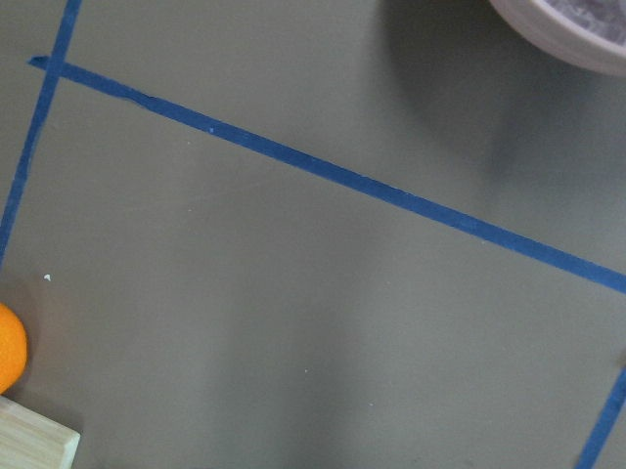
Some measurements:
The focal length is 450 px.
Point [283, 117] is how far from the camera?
28.0 cm
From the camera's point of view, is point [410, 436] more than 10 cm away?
yes
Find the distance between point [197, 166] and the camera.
28.9 cm
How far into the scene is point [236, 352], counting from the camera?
29.7 cm
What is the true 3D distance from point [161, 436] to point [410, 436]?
16.7 cm
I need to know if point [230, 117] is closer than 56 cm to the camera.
yes
